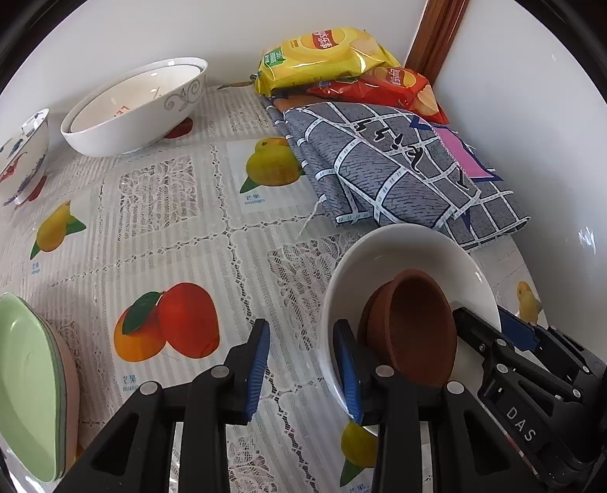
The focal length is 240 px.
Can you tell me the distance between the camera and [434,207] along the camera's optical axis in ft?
0.43

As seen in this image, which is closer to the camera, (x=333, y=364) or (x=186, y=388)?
(x=186, y=388)

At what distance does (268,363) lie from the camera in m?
0.14

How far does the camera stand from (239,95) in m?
0.29

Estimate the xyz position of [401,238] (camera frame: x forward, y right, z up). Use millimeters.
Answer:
(133, 57, 6)

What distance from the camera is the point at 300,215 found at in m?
0.20

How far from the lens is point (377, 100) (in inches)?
10.95

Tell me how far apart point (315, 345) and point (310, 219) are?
9.8 cm

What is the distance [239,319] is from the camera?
0.484ft

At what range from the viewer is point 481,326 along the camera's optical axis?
0.371 feet

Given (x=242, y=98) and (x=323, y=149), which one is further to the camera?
(x=242, y=98)

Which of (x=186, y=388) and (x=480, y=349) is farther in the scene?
(x=480, y=349)

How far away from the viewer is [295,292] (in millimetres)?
163

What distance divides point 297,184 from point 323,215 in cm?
3.9

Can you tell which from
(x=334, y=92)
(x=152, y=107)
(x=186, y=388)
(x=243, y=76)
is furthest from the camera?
(x=243, y=76)

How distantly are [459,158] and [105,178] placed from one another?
40.1 cm

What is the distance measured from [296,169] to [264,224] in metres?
0.07

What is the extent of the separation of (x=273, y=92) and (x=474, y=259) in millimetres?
318

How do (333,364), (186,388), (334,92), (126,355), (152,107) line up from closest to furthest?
(186,388) → (333,364) → (126,355) → (152,107) → (334,92)

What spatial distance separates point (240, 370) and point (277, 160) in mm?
192

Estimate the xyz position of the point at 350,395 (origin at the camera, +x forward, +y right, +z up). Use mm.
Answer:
(73, 17, -53)

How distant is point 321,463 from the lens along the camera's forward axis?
10.6cm

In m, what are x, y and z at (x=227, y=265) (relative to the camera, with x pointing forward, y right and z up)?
(0.165, -0.054, -0.013)
